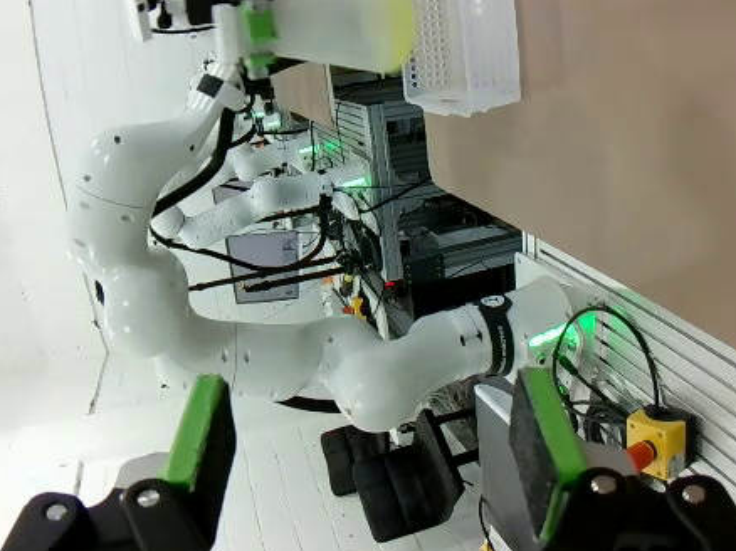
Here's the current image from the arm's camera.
Question: Seen from the camera, which is farther off, the point at (x=516, y=98) or the point at (x=419, y=264)?
Answer: The point at (x=419, y=264), I'd say.

Question: How far into the scene is the point at (x=78, y=340), counting from the camera in feet?
Answer: Close to 13.0 ft.

Question: what depth is the point at (x=357, y=486) at
Report lengths in feet.
Answer: Approximately 9.3 ft.

